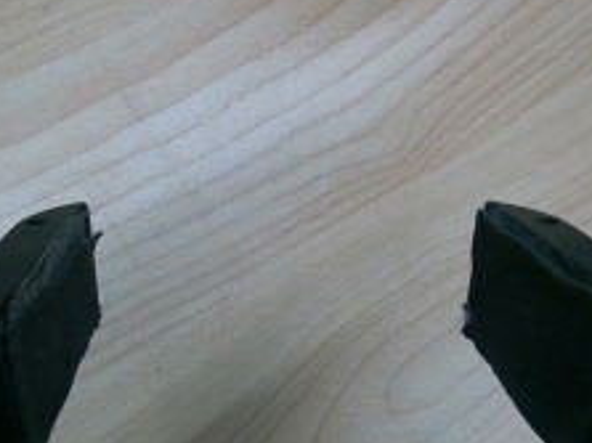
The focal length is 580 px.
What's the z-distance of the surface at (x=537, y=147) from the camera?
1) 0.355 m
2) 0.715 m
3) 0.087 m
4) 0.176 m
4
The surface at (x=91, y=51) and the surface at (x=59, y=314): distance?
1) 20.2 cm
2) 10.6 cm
2
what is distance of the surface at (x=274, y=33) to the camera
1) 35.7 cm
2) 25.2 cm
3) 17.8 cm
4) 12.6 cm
3
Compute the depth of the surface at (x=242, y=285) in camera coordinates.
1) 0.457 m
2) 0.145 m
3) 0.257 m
2
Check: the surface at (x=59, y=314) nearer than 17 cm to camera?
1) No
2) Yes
2
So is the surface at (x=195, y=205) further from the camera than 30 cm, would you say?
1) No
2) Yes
1
